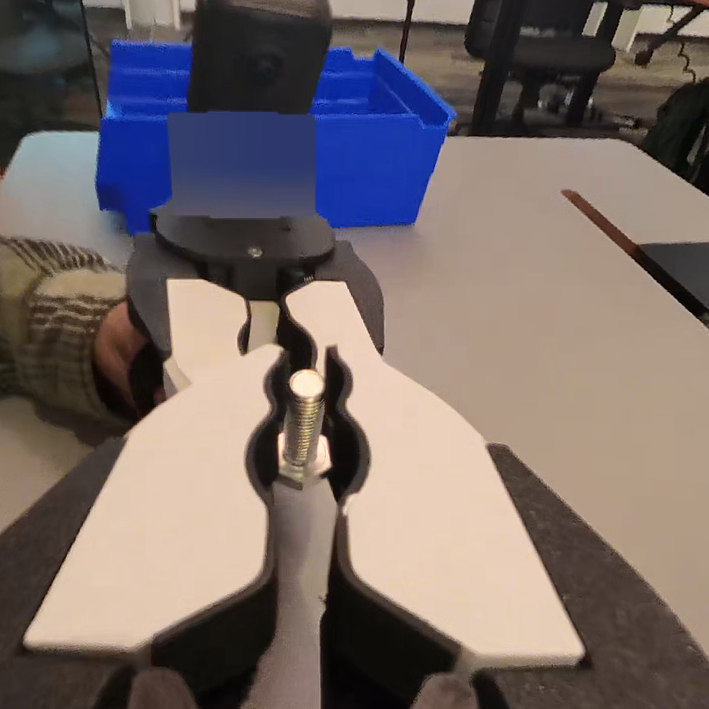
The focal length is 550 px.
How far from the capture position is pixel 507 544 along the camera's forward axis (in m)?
0.077

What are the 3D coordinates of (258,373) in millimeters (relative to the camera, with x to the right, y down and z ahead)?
(-21, 4, 112)

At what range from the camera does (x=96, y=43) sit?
354.6cm

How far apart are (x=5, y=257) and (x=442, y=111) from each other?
0.367 metres

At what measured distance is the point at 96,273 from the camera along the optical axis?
0.295 metres

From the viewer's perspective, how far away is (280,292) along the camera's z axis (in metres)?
0.221

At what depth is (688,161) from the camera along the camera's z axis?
2.646 metres

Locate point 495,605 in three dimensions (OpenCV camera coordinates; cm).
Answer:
(1.7, 3.1, 6.8)

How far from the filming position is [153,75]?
56.7 cm

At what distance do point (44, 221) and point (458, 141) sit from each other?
1.650 feet

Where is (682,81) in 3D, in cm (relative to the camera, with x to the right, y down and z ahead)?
(231.7, -193.9, 438.6)

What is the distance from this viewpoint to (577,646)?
65mm

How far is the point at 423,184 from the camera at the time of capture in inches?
20.25

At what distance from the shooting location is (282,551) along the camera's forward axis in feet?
0.873
